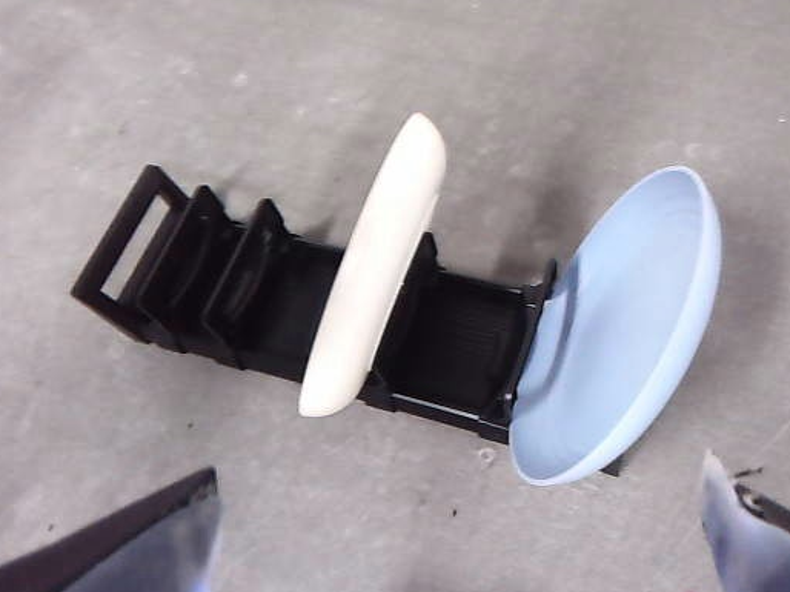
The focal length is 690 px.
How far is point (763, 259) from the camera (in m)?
0.510
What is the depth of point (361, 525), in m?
0.475
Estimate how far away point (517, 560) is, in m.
0.452
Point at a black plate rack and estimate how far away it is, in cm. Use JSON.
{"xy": [228, 282], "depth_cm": 50.9}
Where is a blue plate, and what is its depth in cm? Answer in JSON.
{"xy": [618, 328], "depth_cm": 43.3}
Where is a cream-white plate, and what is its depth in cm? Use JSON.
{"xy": [377, 265], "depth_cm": 34.6}
